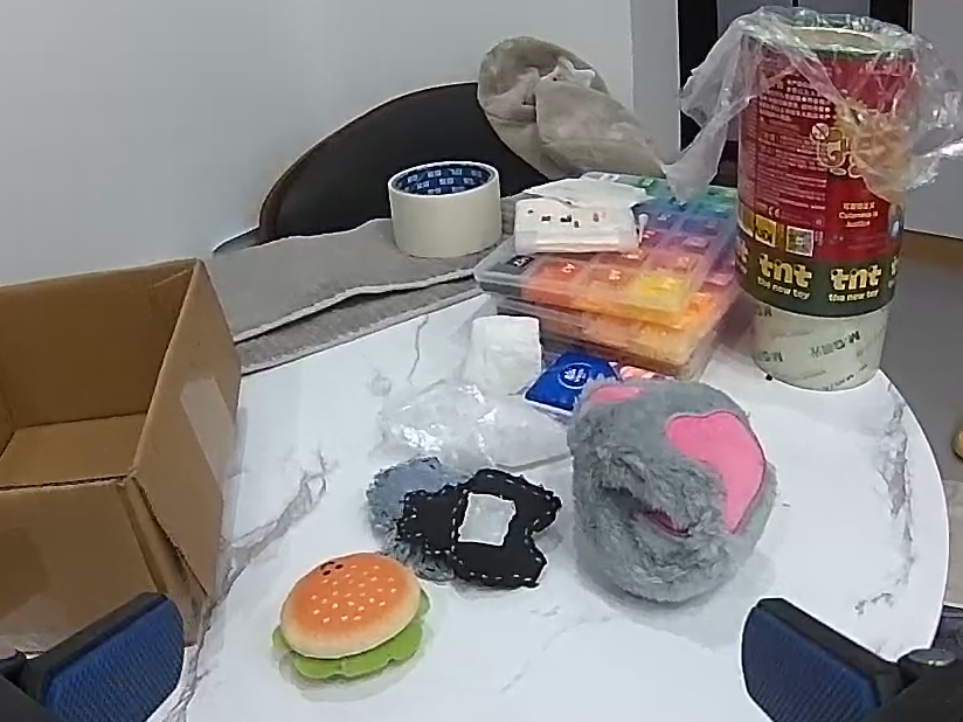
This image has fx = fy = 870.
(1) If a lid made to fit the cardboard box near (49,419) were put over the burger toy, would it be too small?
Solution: No
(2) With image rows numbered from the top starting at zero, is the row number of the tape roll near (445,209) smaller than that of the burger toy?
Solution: Yes
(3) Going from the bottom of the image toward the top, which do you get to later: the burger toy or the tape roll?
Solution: The tape roll
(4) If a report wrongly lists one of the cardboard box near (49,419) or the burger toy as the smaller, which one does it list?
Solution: The cardboard box
